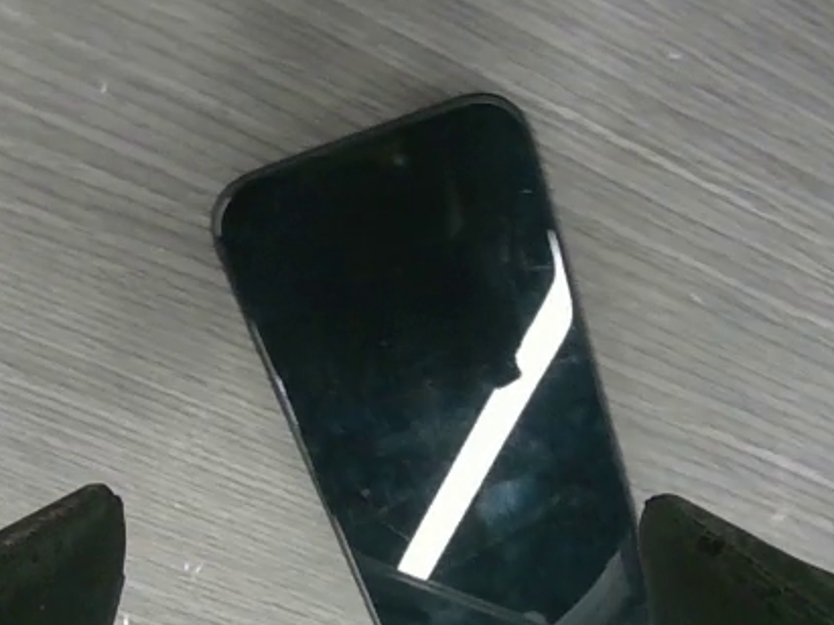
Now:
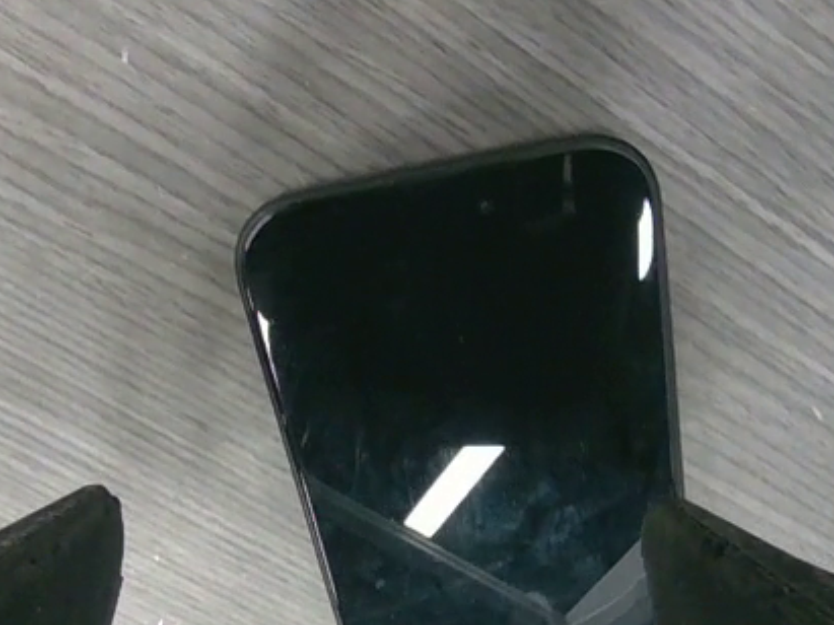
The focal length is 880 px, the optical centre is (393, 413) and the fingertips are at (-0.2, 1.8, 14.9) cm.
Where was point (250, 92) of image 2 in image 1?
[205, 102]
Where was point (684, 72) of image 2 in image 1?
[536, 39]
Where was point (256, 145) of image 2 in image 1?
[215, 142]
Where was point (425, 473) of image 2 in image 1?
[389, 389]
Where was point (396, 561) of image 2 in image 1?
[377, 471]
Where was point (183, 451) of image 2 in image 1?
[188, 407]
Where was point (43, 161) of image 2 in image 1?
[48, 179]
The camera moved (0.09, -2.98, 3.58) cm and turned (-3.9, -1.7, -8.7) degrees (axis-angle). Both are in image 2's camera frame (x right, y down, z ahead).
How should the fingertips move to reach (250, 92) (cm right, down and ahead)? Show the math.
Match in image 1: (205, 102)
Lens distortion: small
With the camera's turn undone = (205, 102) rotated by (3.9, 1.7, 8.7) degrees = (282, 11)
Disparity in y = 11 − 92 = -81 px
Pixels from centre = 11 − 413 = -402 px
Depth = (focal length × move down − pixels from centre × move ahead) ÷ disparity = (880 × (-2.98) − (-402) × 3.58) ÷ (-81) = (-2622.4 − (-1439.16)) ÷ (-81) = -1183.24 ÷ (-81) = 14.6 cm
Right of the camera = (x − centre x) × depth ÷ focal length = (250 − 393) × 14.6 ÷ 880 = -2.4 cm
Down from the camera = (y − centre y) × depth ÷ focal length = (92 − 413) × 14.6 ÷ 880 = -5.3 cm
Offset = (right, down, depth) − fingertips = (-2.4, -5.3, 14.6) − (-0.2, 1.8, 14.9) = (-2.2, -7.1, -0.3) cm
Would the fingertips close on that exact spot? no
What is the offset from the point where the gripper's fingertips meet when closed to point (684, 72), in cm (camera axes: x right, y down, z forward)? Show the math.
Match in image 1: (536, 39)
Lens distortion: small
With the camera's turn undone = (536, 39) rotated by (3.9, 1.7, 8.7) degrees = (630, -7)
Disparity in y = -7 − 72 = -79 px
Pixels from centre = -7 − 413 = -420 px
Depth = (focal length × move down − pixels from centre × move ahead) ÷ disparity = (880 × (-2.98) − (-420) × 3.58) ÷ (-79) = (-2622.4 − (-1503.6)) ÷ (-79) = -1118.8 ÷ (-79) = 14.2 cm
Right of the camera = (x − centre x) × depth ÷ focal length = (684 − 393) × 14.2 ÷ 880 = 4.7 cm
Down from the camera = (y − centre y) × depth ÷ focal length = (72 − 413) × 14.2 ÷ 880 = -5.5 cm
Offset = (right, down, depth) − fingertips = (4.7, -5.5, 14.2) − (-0.2, 1.8, 14.9) = (4.9, -7.3, -0.7) cm
Would the fingertips close on that exact spot? no
